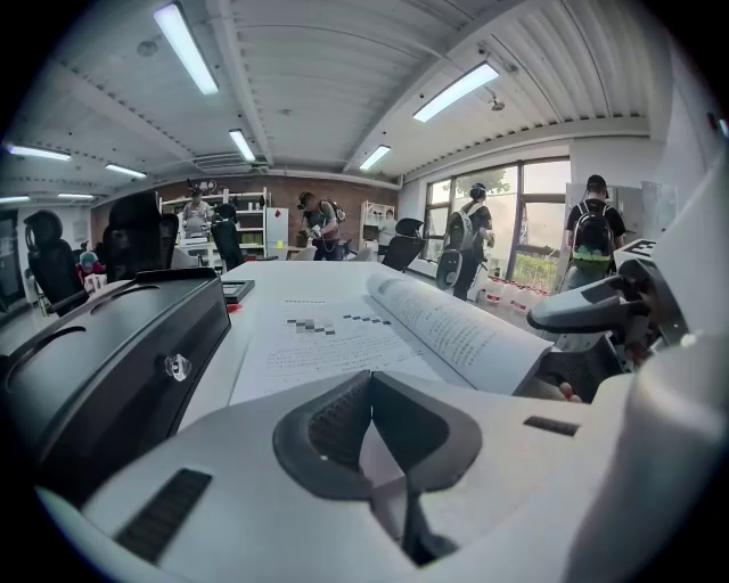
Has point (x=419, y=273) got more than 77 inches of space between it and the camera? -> Yep.
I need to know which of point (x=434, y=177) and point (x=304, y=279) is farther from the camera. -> point (x=434, y=177)
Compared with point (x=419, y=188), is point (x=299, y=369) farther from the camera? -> Nope.
